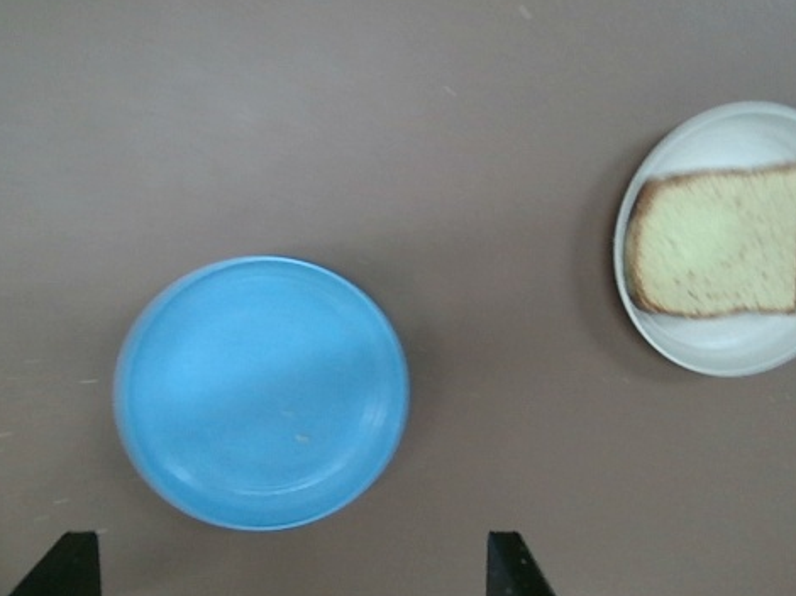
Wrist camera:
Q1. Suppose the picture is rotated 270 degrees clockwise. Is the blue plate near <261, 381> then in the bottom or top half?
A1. Bottom.

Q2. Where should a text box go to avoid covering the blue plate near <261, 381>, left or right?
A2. Right.

